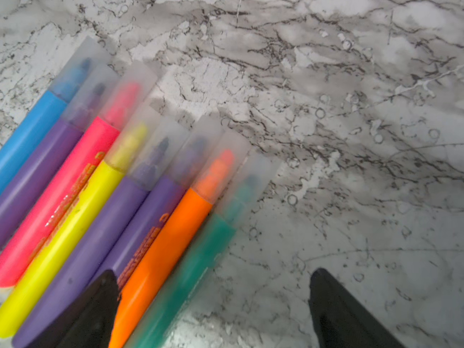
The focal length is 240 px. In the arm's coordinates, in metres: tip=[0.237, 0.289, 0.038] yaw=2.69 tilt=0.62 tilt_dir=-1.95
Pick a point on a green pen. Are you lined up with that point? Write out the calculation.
Green pen: at (179, 294)
Where the gripper would land, going straight down: (220, 262)
Gap right in the image ≈ -0.020 m
Gap up in the image ≈ -0.012 m
Image right, in the arm's axes = (cos(yaw), sin(yaw)) = (cos(2.69), sin(2.69)) = (-0.900, 0.436)
Image up, in the arm's axes = (-sin(yaw), cos(yaw)) = (-0.436, -0.900)
Move = gap right × image right + gap up × image up = -0.020 × (-0.900, 0.436) + (-0.012) × (-0.436, -0.900) = (0.023, 0.002) m
New position = tip + move = (0.237, 0.289) + (0.023, 0.002) = (0.260, 0.291) m
Distance to move = √(0.023² + 0.002²) = 0.023 m
Lined up (within 0.02 m)? 0.023 ≥ 0.02, so no
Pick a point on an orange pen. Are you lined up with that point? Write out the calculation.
Orange pen: at (156, 256)
Where the gripper would land, going straight down: (220, 262)
Gap right in the image ≈ -0.031 m
Gap up in the image ≈ 0.005 m
Image right, in the arm's axes = (cos(yaw), sin(yaw)) = (cos(2.69), sin(2.69)) = (-0.900, 0.436)
Image up, in the arm's axes = (-sin(yaw), cos(yaw)) = (-0.436, -0.900)
Move = gap right × image right + gap up × image up = -0.031 × (-0.900, 0.436) + 0.005 × (-0.436, -0.900) = (0.026, -0.018) m
New position = tip + move = (0.237, 0.289) + (0.026, -0.018) = (0.263, 0.271) m
Distance to move = √(0.026² + (-0.018)²) = 0.032 m
Lined up (within 0.02 m)? 0.032 ≥ 0.02, so no
